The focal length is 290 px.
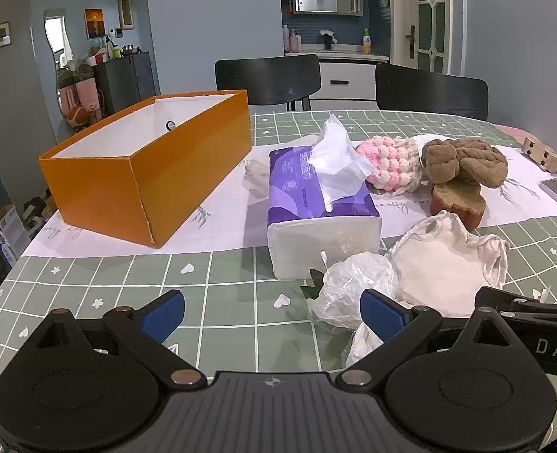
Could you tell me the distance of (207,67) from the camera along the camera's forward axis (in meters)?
1.799

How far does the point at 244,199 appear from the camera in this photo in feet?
1.310

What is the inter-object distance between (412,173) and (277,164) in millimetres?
202

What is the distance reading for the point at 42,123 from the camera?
1.796m

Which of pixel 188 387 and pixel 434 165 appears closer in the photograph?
pixel 188 387

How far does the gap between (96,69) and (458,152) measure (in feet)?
10.579

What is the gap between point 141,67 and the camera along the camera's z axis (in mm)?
3050

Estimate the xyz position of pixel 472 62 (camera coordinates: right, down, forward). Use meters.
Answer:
(0.891, -0.743, 0.949)

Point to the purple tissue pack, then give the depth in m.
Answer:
(317,198), 0.248 m

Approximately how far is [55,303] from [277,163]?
0.998 feet

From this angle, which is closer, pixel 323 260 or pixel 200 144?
pixel 323 260

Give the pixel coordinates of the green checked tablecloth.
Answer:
(115, 275)

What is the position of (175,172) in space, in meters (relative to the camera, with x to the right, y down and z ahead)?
(-0.123, -0.064, 0.328)

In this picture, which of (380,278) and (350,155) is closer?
(380,278)

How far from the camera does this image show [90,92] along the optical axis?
2236 millimetres

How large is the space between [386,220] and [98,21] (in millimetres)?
3846

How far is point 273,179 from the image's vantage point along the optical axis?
29.1 cm

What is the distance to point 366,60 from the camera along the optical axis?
183.2 cm

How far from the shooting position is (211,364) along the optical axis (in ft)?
0.691
